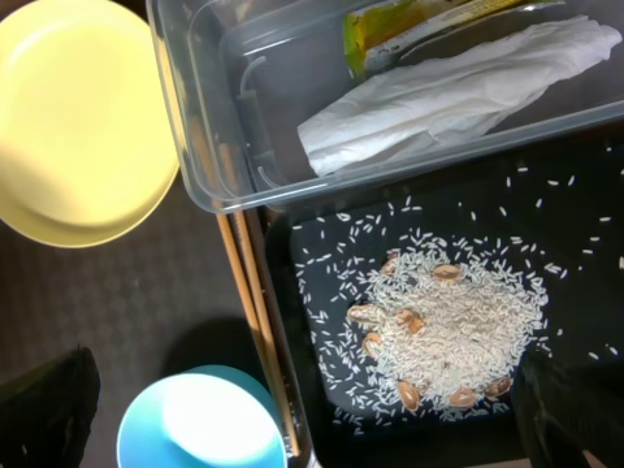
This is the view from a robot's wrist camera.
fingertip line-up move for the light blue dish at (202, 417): 78 millimeters left / 198 millimeters down
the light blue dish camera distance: 329 millimeters
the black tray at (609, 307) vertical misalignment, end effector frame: 93 millimeters down
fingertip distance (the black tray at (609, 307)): 283 millimeters
